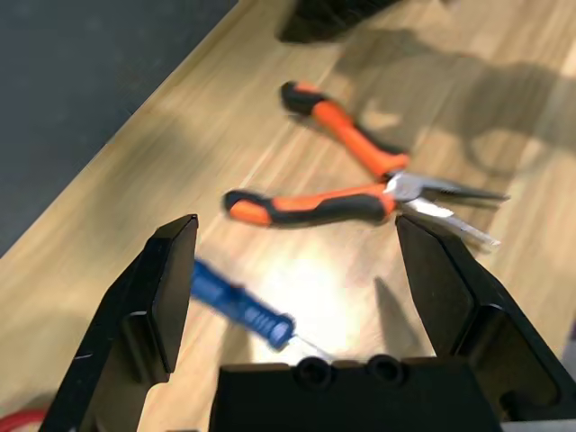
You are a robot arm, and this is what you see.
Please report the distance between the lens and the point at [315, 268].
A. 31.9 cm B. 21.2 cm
B.
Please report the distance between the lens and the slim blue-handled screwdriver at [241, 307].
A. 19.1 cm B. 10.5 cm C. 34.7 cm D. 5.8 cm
A.
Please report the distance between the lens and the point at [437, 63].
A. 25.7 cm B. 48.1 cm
A.
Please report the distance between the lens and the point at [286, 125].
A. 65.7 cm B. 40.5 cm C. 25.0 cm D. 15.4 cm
C.
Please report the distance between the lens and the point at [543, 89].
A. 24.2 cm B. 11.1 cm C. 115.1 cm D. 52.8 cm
A.
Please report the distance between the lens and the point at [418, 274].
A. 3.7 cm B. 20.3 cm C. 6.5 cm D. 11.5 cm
D.
